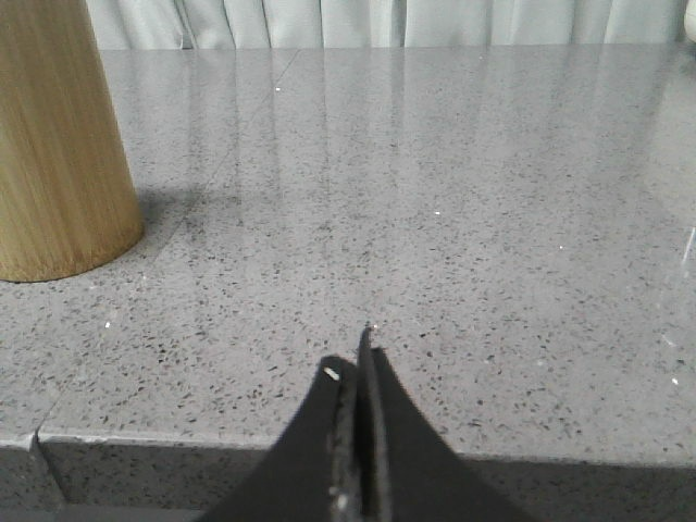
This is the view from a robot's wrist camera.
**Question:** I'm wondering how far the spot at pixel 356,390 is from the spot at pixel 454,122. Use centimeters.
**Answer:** 39

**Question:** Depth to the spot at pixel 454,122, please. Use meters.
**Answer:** 0.45

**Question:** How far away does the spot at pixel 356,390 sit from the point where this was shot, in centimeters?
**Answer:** 10

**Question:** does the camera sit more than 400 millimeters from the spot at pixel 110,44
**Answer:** yes

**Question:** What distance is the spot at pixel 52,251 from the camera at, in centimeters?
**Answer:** 25

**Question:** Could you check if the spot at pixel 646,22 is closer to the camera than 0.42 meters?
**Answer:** no

